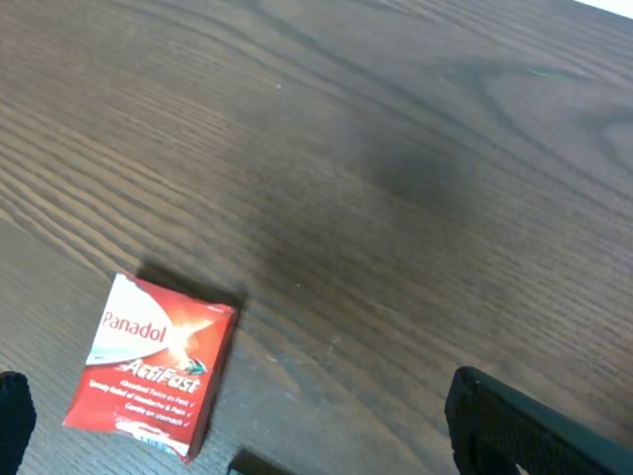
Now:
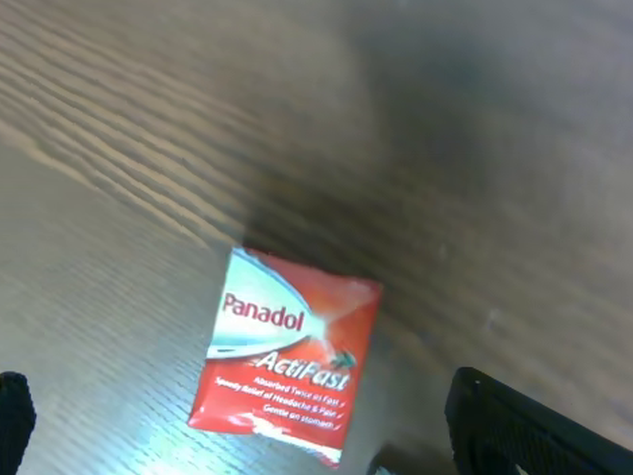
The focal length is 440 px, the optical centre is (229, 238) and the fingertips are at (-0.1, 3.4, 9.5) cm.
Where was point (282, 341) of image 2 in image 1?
[146, 350]
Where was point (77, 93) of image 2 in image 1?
[14, 150]
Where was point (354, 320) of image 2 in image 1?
[207, 335]
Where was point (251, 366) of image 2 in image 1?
[119, 370]
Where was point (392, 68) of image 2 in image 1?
[267, 143]
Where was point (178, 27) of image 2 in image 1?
[102, 100]
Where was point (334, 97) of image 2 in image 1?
[221, 162]
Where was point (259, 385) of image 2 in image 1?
[124, 386]
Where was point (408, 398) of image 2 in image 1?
[262, 408]
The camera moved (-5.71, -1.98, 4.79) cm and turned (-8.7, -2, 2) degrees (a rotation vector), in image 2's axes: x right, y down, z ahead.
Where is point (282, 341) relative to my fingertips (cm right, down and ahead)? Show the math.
Match in image 1: (146, 350)
Lens distortion: small
Without the rotation = (146, 350) rotated by (8.7, 2, -2) degrees = (166, 283)
Parallax in x = 166 - 282 = -116 px
Pixels from centre = 166 - 229 = -63 px
Depth = (focal length * move right - pixels from centre * move ahead) / parallax = (440 * (-5.71) - (-63) * 4.79) / (-116) = (-2512.4 - (-301.77)) / (-116) = -2210.63 / (-116) = 19.1 cm
Right of the camera = (x - centre x) * depth / focal length = (282 - 229) * 19.1 / 440 = 2.3 cm
Down from the camera = (y - centre y) * depth / focal length = (341 - 238) * 19.1 / 440 = 4.5 cm
Offset = (right, down, depth) - fingertips = (2.3, 4.5, 19.1) - (-0.1, 3.4, 9.5) = (2.4, 1.1, 9.6) cm
Between the fingers? no
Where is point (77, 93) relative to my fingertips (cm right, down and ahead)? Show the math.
Match in image 1: (14, 150)
Lens distortion: small
Without the rotation = (14, 150) rotated by (8.7, 2, -2) degrees = (20, 88)
Parallax in x = 20 - 77 = -57 px
Pixels from centre = 20 - 229 = -209 px
Depth = (focal length * move right - pixels from centre * move ahead) / parallax = (440 * (-5.71) - (-209) * 4.79) / (-57) = (-2512.4 - (-1001.11)) / (-57) = -1511.29 / (-57) = 26.5 cm
Right of the camera = (x - centre x) * depth / focal length = (77 - 229) * 26.5 / 440 = -9.2 cm
Down from the camera = (y - centre y) * depth / focal length = (93 - 238) * 26.5 / 440 = -8.7 cm
Offset = (right, down, depth) - fingertips = (-9.2, -8.7, 26.5) - (-0.1, 3.4, 9.5) = (-9.1, -12.1, 17.0) cm
Between the fingers? no
